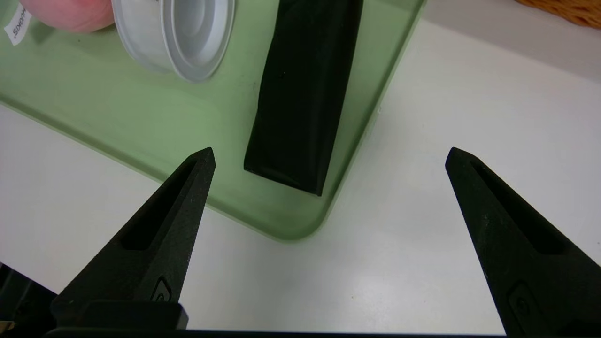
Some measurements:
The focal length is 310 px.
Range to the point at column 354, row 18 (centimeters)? Approximately 23.7 cm.
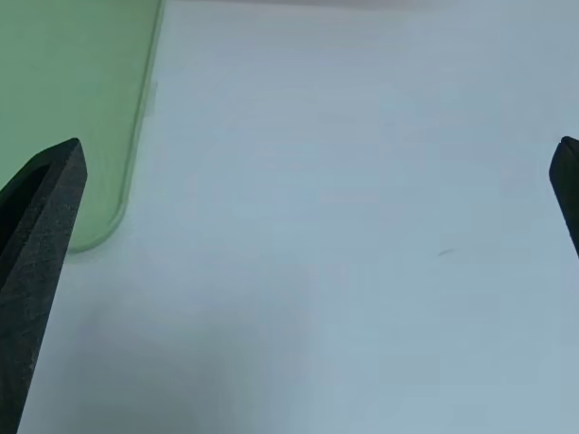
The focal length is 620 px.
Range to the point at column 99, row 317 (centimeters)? Approximately 34.6 cm.
